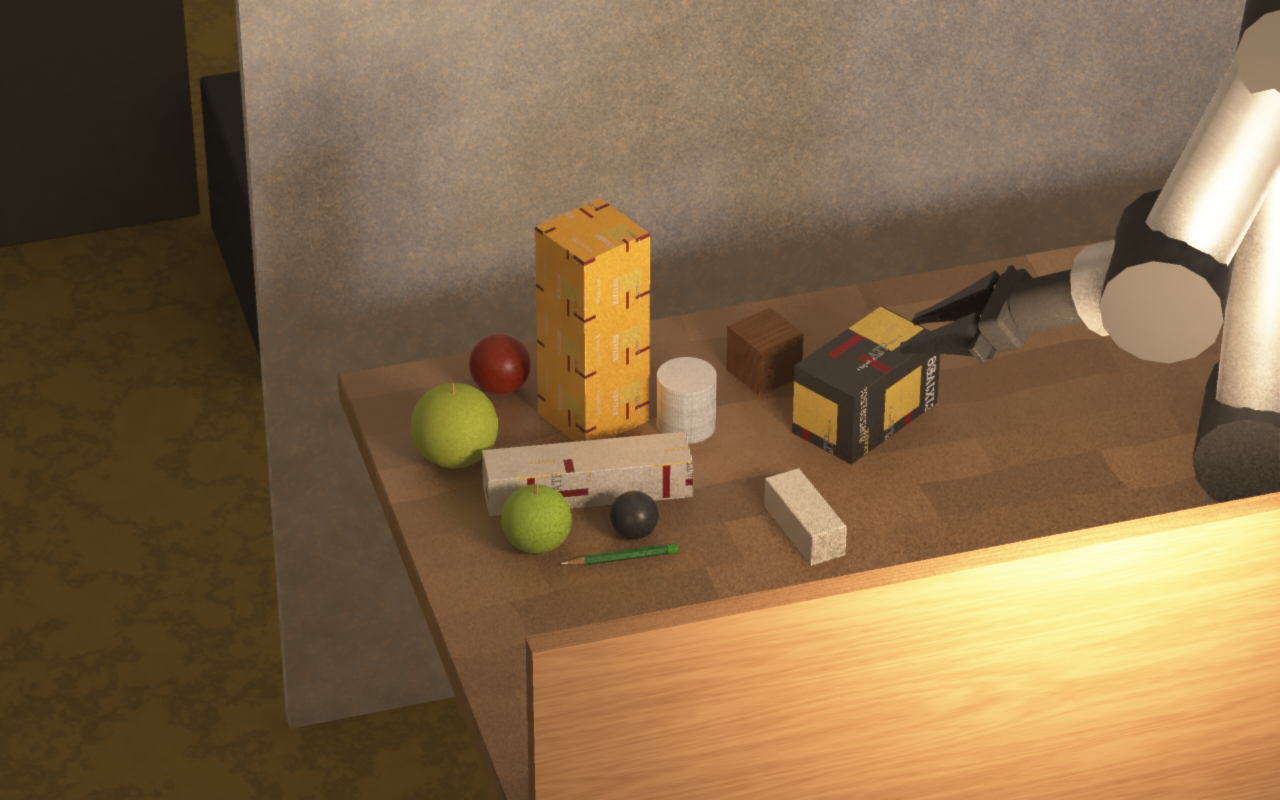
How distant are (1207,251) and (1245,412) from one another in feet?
0.682

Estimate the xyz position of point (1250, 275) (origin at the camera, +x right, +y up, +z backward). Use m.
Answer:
(0.489, 0.100, -3.102)

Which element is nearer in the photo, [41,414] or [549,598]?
[549,598]

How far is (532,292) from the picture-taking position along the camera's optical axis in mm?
4024

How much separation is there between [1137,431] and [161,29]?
1.802 m

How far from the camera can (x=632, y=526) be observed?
11.054 feet

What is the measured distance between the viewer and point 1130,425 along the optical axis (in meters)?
3.527

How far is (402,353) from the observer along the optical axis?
4022 mm

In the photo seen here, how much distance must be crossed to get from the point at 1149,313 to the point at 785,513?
0.487m

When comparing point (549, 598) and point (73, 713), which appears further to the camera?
point (73, 713)

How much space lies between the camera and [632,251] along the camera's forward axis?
11.160 feet

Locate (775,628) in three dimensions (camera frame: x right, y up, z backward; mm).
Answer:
(102, -172, -2915)

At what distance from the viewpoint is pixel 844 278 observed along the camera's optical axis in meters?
4.134

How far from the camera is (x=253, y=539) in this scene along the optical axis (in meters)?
4.546

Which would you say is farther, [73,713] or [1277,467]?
[73,713]

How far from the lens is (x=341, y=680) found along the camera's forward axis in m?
4.264

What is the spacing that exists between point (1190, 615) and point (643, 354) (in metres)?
0.651
